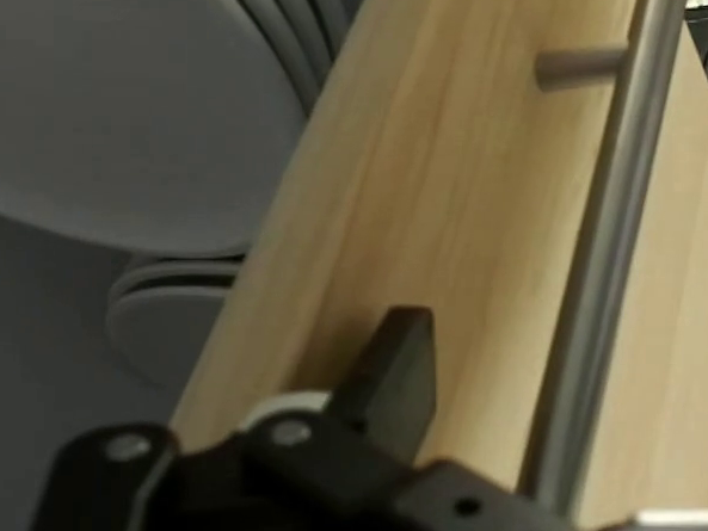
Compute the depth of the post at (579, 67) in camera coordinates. Around 19.9 cm
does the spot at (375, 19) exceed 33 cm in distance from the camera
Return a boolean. False
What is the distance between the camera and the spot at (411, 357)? Around 13.9 cm
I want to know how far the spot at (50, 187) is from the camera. Around 32.4 cm
